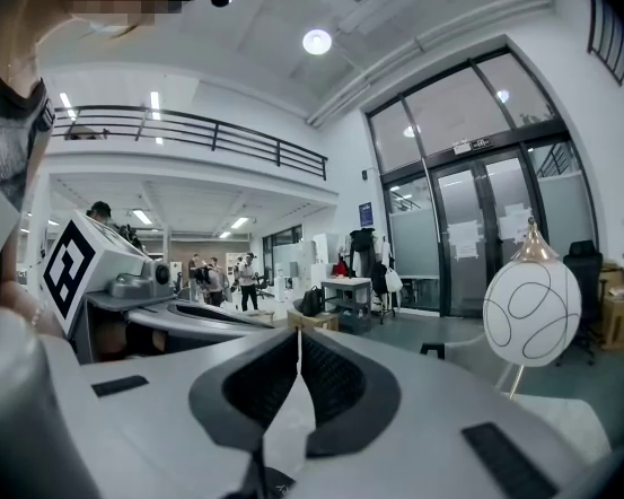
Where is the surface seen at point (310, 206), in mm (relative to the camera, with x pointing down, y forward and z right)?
(-1101, 4226, -24)

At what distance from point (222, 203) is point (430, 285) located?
454.9 cm

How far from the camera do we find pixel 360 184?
3267 mm

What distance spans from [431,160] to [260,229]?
4798 mm

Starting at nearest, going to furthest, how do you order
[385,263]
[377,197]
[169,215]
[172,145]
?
1. [172,145]
2. [385,263]
3. [377,197]
4. [169,215]

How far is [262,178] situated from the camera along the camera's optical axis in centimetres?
266.2

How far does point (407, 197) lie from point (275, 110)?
3.475m

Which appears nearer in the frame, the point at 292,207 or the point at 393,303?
the point at 393,303

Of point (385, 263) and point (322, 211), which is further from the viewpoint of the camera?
point (322, 211)

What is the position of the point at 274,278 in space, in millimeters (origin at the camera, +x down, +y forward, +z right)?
(934, 5354, -1194)

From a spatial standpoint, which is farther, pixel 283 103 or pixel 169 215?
pixel 169 215

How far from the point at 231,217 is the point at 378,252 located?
3726 millimetres

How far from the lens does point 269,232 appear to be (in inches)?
209.99

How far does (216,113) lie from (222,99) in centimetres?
45.6

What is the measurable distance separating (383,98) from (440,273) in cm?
373.3

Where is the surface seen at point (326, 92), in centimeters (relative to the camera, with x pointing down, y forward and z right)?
(-413.5, 350.5, 44.3)

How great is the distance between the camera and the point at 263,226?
5.447 m

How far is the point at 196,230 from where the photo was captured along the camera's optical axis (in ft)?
16.986

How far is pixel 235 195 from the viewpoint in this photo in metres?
3.295

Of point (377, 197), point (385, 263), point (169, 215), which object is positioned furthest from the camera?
point (169, 215)

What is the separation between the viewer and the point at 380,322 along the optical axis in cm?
250.7

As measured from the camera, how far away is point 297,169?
11.030 feet

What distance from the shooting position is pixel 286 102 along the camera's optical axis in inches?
129.86
